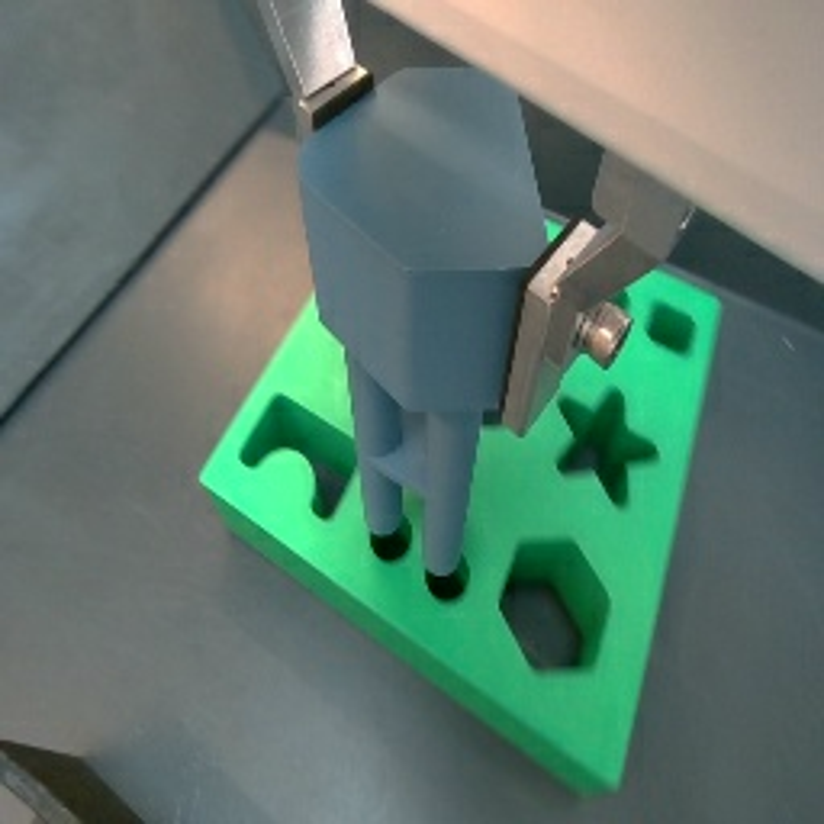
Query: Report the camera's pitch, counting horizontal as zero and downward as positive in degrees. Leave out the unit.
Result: 58
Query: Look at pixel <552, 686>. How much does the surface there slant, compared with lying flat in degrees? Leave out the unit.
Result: 1
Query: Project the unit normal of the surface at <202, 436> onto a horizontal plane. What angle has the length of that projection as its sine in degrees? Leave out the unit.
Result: 0
